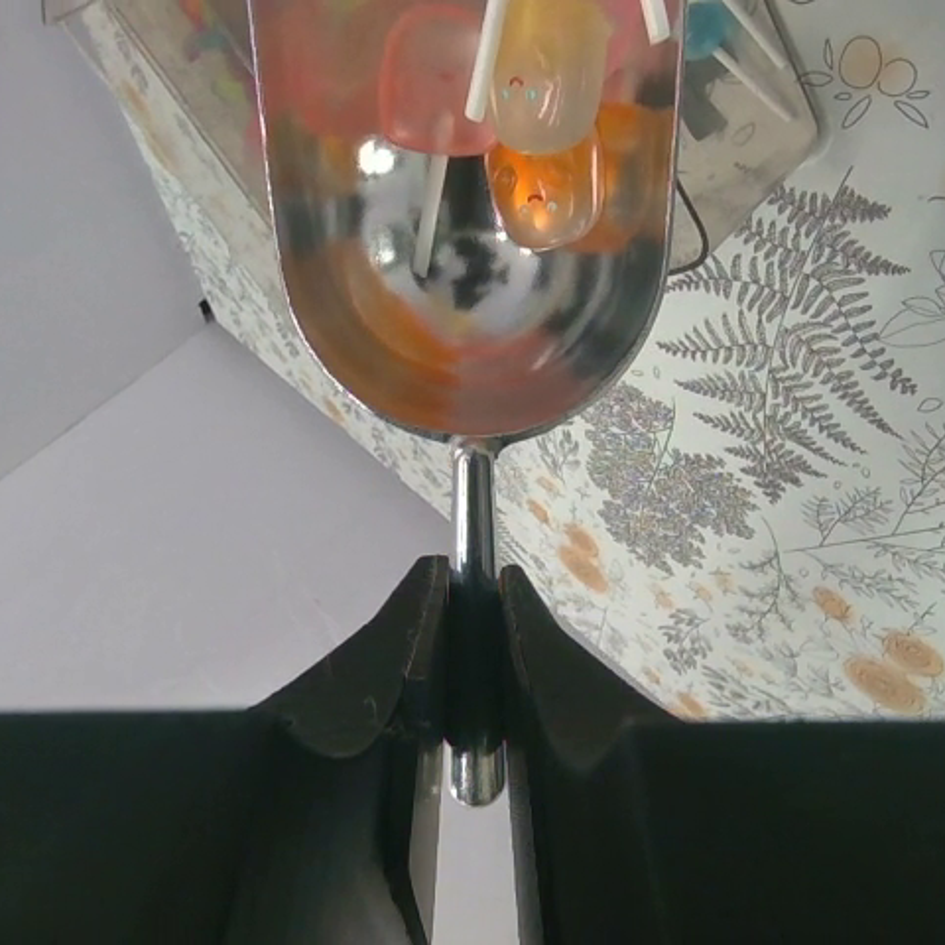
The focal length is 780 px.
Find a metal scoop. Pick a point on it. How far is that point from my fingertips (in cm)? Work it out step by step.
Where the fingertips would meet: pixel (471, 573), depth ≈ 14.9 cm
Metal scoop: pixel (479, 353), depth ≈ 12.4 cm
Forward = object depth − fingertip depth = 12.4 − 14.9 = -2.5 cm
Right of the fingertips ≈ 0.1 cm
Down from the fingertips ≈ -3.8 cm
Distance = √(forward² + right² + down²) = √((-2.5)² + 0.1² + (-3.8)²) = 4.5 cm
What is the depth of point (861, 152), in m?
0.209
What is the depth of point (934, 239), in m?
0.211
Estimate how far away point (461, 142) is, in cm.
11.5
